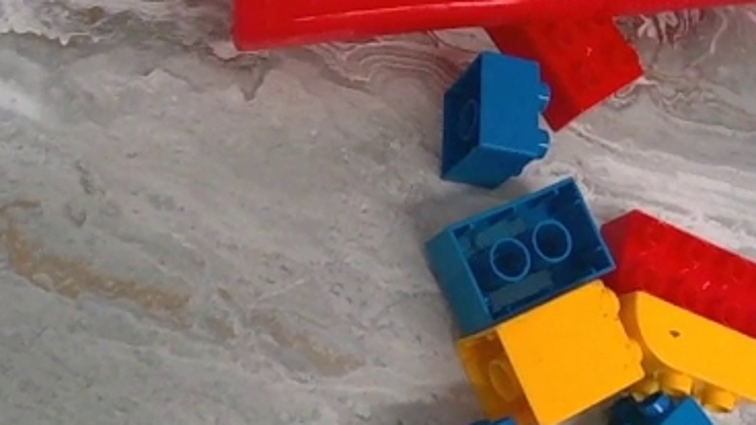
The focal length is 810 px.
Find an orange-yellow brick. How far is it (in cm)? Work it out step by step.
Position in the image: (563, 356)
Edge pixels: (479, 396), (625, 330)
Apparent span = sqrt((625 - 479)^2 + (396 - 330)^2) = 160 px
True span: about 4.8 cm
Distance = focal length * true span / apparent span = 810 * 4.8 / 160 = 24.3 cm
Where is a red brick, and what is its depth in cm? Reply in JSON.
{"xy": [697, 274], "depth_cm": 26.2}
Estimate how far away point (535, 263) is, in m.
0.246
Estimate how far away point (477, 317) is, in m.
0.239
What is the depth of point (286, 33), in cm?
22.5
